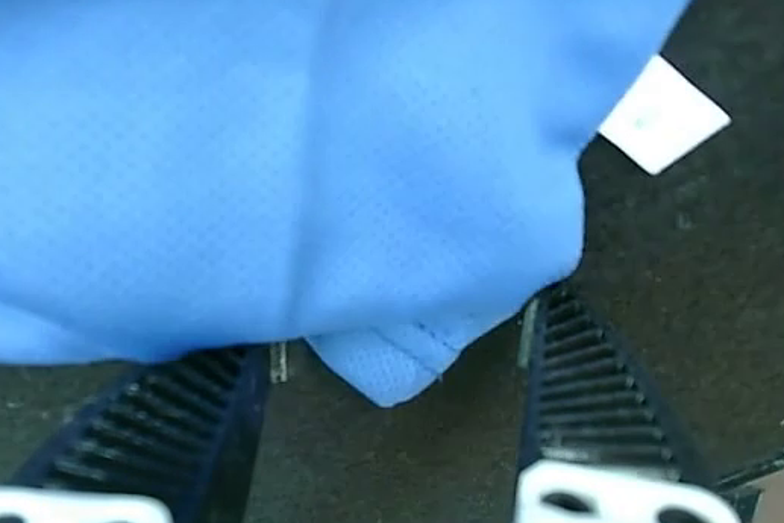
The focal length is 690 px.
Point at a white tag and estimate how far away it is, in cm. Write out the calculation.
Location: (663, 115)
Edge pixels: (634, 160), (694, 86)
Apparent size = √((694 − 634)² + (160 − 86)²) = 95 px
Real size ≈ 1.5 cm
Distance from the camera = focal length × real size / apparent size = 690 × 1.5 / 95 = 10.9 cm
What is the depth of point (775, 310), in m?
0.13
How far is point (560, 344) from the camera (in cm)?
10.5
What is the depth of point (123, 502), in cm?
7.5
